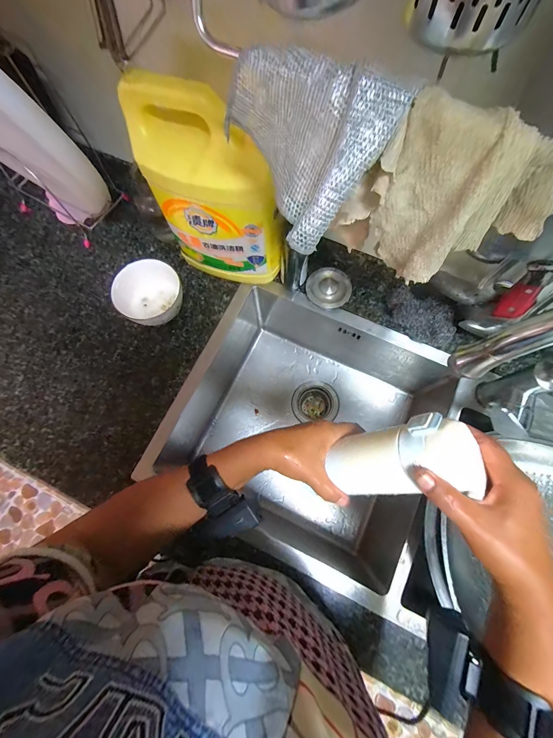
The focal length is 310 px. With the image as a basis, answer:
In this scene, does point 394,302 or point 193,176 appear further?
point 394,302

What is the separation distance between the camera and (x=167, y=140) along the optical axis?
0.39m

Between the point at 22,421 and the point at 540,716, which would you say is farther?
the point at 22,421

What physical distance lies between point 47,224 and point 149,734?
2.847 feet

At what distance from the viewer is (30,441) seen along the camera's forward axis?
1.768 feet

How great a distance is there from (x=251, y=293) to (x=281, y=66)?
413 millimetres

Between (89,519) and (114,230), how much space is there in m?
0.58

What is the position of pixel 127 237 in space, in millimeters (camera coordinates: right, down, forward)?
(-318, -280, 661)

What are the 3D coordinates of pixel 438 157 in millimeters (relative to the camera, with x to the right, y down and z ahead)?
(109, -142, 208)

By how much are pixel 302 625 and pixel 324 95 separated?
17.31 inches

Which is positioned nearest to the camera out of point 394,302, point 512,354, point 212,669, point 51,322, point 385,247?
point 212,669

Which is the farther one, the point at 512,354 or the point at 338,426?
the point at 338,426

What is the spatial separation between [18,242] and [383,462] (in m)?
0.86

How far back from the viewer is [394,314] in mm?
540

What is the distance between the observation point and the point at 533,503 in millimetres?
253

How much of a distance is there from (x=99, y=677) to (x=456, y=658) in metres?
0.27

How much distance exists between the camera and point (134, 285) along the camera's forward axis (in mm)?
563

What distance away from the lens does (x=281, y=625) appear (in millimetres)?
283

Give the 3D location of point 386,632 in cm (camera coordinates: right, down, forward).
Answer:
(15.7, 37.7, 44.3)

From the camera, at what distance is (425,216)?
24.5 centimetres

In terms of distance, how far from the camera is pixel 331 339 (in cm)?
72.1

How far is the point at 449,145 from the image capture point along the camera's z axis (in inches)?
7.88

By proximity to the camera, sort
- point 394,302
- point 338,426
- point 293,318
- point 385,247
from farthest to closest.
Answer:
point 293,318, point 394,302, point 338,426, point 385,247
